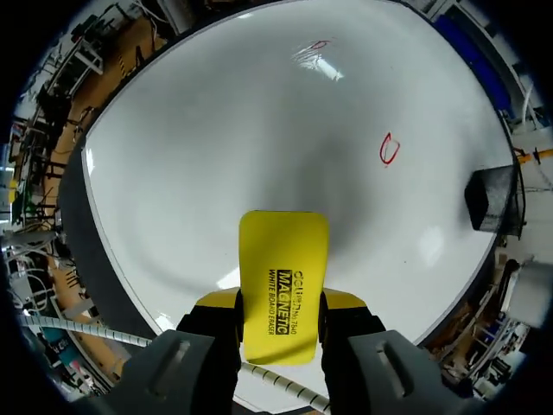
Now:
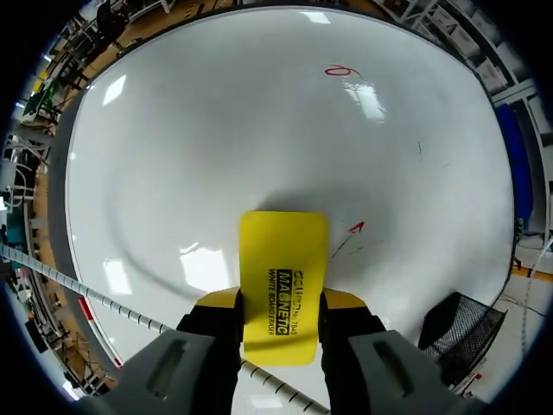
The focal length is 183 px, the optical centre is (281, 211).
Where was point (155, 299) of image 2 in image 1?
hidden
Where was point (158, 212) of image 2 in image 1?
[239, 186]
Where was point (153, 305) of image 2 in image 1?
hidden
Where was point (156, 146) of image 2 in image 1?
[211, 137]
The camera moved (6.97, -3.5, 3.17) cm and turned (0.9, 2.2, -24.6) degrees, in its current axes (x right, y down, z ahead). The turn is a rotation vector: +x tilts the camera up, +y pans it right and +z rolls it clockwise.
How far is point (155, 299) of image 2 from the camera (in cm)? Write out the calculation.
Match in image 1: hidden, so can't triangulate
Depth by eye: about 12.6 cm
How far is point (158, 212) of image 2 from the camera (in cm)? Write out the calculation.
Match in image 1: (239, 186)
Lens distortion: too large to triangulate
Depth by eye: about 12.5 cm
